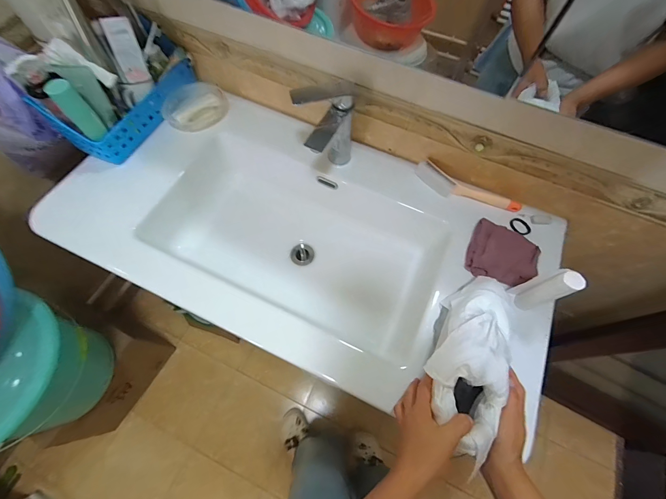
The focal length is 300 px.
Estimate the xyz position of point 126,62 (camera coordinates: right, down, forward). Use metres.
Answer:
(-0.433, -0.390, 0.631)

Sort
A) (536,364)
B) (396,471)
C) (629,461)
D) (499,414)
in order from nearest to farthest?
(396,471) → (499,414) → (536,364) → (629,461)

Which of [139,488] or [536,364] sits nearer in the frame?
[536,364]

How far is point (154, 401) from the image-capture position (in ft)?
3.96

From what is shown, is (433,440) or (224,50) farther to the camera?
(224,50)

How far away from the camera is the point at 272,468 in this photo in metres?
1.12

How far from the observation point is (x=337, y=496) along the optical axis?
0.53 meters

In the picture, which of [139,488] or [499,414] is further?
[139,488]

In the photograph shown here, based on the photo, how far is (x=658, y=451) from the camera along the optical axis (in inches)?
43.96

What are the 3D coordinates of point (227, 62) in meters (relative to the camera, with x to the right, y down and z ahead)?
(-0.239, -0.423, 0.682)

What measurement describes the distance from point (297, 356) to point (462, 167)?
0.52 m

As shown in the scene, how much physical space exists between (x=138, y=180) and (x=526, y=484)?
2.735 ft

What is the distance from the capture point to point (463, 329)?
430 mm

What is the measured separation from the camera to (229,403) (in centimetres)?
123.6

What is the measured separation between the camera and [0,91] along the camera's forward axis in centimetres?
53.5

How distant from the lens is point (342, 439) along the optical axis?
1.12 meters

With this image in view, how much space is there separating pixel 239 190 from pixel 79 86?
334mm

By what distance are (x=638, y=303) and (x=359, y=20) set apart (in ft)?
4.76

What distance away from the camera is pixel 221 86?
751 mm

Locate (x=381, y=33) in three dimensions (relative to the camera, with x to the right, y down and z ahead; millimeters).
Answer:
(218, -964, 1346)

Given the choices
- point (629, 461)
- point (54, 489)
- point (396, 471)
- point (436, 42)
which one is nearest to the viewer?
point (396, 471)

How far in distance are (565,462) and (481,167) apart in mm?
1206

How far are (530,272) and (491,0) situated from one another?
5.305 ft
